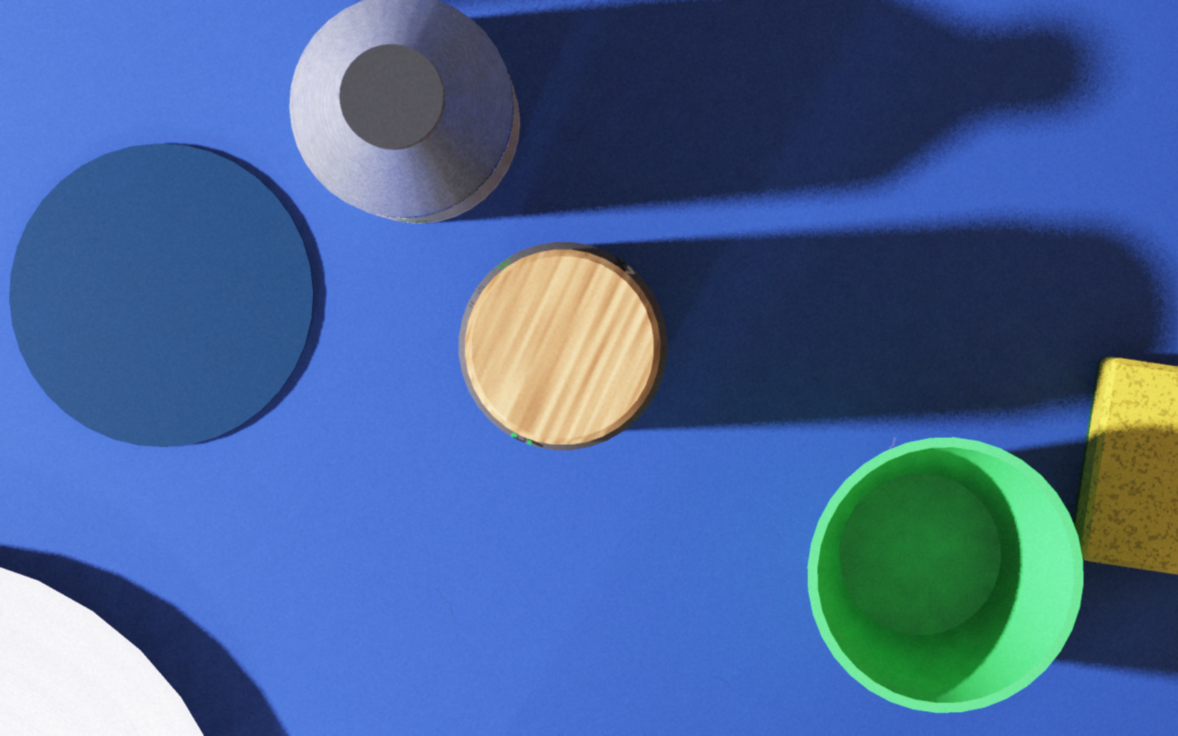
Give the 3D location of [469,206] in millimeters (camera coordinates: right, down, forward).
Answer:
(-39, -53, 1164)

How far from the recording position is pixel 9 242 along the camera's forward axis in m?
1.200

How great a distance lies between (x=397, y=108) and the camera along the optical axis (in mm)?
1021

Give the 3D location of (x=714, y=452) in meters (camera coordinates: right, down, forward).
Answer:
(0.043, 0.029, 1.202)

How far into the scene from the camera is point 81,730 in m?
1.195

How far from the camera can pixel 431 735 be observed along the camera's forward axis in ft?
3.952

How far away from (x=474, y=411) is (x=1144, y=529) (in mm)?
228

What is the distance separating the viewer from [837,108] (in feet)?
3.936

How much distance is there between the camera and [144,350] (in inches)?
47.14

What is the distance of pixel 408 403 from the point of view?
1202mm

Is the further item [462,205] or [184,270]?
[184,270]

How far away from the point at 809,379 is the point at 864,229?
54 mm

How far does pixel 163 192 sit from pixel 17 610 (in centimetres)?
14.8

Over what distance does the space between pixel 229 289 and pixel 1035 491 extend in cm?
28.1

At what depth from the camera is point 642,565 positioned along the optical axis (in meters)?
1.203

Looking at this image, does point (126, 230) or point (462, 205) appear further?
point (126, 230)

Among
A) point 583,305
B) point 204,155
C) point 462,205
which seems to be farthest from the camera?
point 204,155
